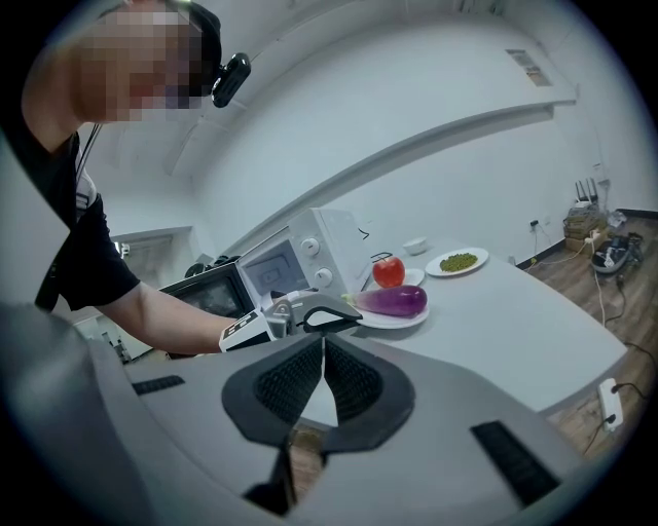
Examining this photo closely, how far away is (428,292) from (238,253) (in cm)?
246.3

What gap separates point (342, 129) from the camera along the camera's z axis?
114.7 centimetres

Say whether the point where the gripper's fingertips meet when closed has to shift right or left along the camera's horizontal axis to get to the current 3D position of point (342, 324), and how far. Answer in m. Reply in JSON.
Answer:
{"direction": "right", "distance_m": 0.031}

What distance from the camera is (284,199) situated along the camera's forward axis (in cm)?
152.6

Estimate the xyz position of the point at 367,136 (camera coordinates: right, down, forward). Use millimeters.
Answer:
(339, -1041, 1095)

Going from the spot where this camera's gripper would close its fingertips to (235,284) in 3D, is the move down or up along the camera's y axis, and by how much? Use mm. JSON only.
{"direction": "down", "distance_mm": 43}

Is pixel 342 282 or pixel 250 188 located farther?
pixel 250 188

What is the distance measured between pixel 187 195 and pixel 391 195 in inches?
122.02

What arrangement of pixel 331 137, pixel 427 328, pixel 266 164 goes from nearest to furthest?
1. pixel 427 328
2. pixel 331 137
3. pixel 266 164

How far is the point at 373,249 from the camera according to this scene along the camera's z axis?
1.44 meters

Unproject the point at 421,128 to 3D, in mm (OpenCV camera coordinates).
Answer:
(756, -1053, 924)

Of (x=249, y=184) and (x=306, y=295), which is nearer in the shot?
(x=306, y=295)

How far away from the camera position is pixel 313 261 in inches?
14.36

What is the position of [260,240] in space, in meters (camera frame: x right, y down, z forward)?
(-0.869, -0.236, 1.928)

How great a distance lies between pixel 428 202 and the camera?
3.817 feet

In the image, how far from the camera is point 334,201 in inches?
57.90

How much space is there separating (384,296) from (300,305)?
5.12 inches

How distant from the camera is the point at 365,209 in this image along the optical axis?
4.528 ft

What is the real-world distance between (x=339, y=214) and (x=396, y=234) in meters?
1.05

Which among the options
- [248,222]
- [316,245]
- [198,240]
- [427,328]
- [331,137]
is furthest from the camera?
[198,240]

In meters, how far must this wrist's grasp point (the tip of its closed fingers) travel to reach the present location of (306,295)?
0.11

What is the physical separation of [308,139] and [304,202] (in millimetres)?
639

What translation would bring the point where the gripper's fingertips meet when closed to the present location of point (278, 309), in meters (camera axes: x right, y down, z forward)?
(-0.057, 0.013, 0.086)

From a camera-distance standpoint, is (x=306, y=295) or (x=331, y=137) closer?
(x=306, y=295)

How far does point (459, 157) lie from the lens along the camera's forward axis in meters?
0.96

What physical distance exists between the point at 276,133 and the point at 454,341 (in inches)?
80.31

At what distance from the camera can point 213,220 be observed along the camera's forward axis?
6.734 feet
